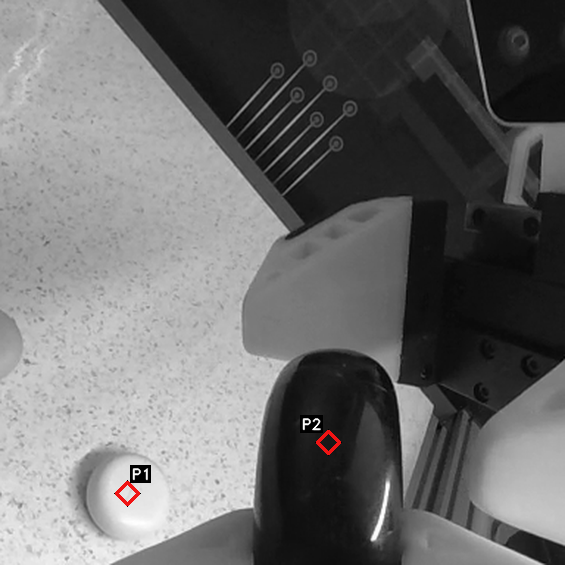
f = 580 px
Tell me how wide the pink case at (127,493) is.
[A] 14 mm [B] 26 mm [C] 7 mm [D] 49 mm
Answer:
D
